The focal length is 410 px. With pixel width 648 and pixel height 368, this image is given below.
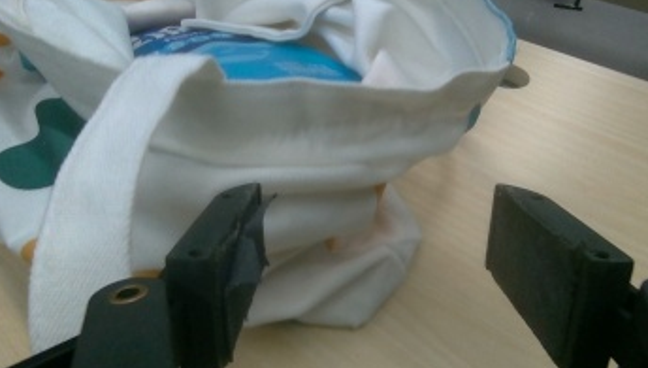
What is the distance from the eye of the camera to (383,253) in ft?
0.681

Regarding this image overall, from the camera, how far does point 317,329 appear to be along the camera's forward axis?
0.721 feet

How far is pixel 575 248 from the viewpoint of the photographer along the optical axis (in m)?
0.070

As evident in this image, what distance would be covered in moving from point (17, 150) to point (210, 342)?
19.8cm

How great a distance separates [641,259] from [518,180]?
0.088 meters

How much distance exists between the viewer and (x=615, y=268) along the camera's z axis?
0.216 ft

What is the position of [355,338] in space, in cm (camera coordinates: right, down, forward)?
(1.7, 8.2, 21.6)

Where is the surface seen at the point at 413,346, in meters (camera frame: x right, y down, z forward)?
(0.047, 0.085, 0.212)

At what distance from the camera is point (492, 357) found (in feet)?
0.679

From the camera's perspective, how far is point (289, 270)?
19.9 cm

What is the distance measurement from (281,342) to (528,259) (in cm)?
16.2

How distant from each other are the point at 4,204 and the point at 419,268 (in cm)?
21.2

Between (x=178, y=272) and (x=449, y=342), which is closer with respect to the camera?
(x=178, y=272)

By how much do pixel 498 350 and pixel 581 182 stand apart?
0.504 feet

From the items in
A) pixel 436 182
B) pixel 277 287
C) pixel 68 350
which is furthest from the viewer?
pixel 436 182

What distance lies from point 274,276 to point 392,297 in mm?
74

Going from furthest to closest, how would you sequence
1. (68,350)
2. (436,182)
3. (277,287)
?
(436,182)
(277,287)
(68,350)

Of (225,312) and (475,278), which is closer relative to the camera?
(225,312)

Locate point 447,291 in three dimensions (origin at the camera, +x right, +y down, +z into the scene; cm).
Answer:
(7.1, 6.2, 23.3)

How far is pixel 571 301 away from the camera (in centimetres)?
7.0

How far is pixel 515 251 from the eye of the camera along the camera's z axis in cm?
8.8

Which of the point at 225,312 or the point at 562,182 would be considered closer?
the point at 225,312

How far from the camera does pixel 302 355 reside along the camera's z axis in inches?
8.28
